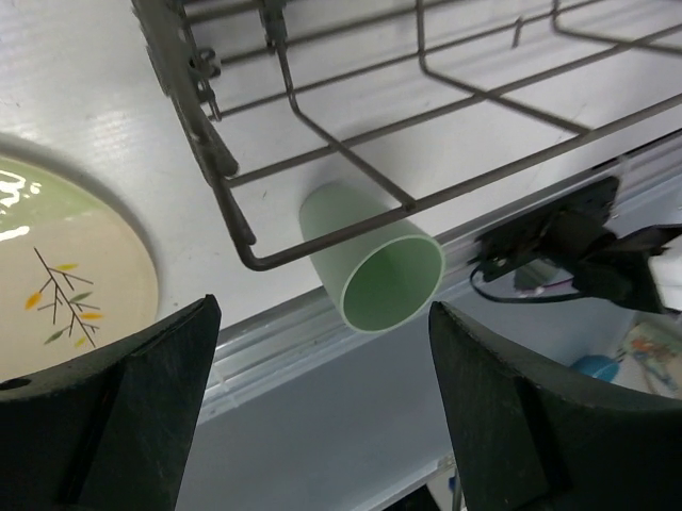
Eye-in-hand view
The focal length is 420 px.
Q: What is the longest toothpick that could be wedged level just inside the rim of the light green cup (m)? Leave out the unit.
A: 0.072
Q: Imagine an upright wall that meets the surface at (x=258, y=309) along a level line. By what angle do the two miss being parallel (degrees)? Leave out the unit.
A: 90
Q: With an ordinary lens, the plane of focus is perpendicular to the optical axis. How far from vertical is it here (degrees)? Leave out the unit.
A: 47
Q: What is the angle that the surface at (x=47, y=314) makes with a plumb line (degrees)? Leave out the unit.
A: 90
